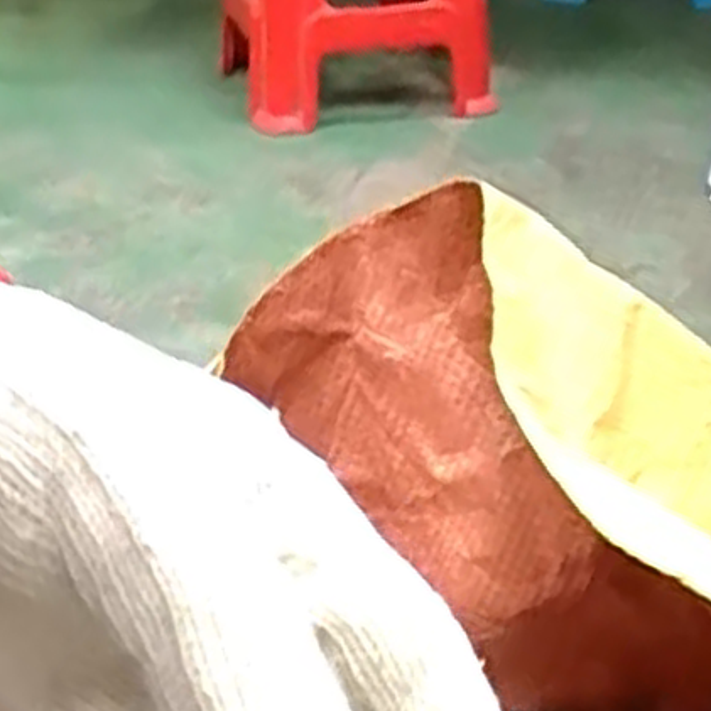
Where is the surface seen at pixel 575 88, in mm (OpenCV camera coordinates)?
(436, -528, 2369)

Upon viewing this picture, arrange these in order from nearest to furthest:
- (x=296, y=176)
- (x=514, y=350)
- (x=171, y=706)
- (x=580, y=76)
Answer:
(x=171, y=706), (x=514, y=350), (x=296, y=176), (x=580, y=76)

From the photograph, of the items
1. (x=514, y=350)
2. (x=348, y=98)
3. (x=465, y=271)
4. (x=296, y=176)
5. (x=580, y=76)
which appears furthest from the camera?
(x=580, y=76)

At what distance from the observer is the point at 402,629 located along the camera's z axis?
8.09 inches

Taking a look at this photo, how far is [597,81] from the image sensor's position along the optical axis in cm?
233.0

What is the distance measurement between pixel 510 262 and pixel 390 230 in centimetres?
8.1

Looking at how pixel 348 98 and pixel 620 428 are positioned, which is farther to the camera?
pixel 348 98

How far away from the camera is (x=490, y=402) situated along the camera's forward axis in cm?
45.8

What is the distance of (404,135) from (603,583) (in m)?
1.473

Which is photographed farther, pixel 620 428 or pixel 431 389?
pixel 431 389

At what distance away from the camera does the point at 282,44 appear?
1.777 meters

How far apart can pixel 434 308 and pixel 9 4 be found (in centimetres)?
240.0

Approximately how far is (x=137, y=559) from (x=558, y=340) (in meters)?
0.239

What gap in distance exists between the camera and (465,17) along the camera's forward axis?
1791mm

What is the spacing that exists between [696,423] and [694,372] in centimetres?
1.7

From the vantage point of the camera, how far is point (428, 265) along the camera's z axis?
45.8 cm

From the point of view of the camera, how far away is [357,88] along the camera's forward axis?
1989mm

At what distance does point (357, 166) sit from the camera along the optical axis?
185.2 centimetres

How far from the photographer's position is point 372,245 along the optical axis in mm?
466

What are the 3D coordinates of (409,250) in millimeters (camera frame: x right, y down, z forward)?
(21, -40, 460)

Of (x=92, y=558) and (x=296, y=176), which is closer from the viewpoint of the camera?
(x=92, y=558)

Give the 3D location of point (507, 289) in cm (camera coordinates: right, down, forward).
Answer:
(5.0, -2.1, 38.8)

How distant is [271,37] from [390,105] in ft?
0.718
